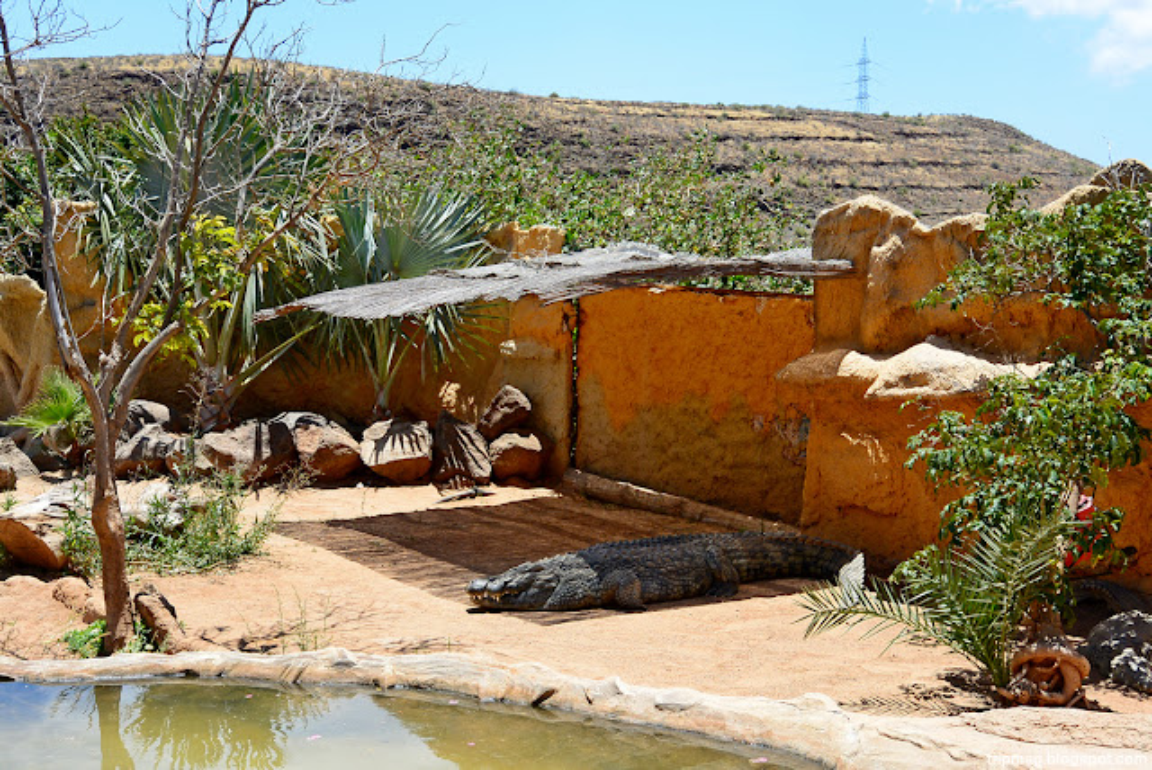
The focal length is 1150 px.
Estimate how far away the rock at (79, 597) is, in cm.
631.1
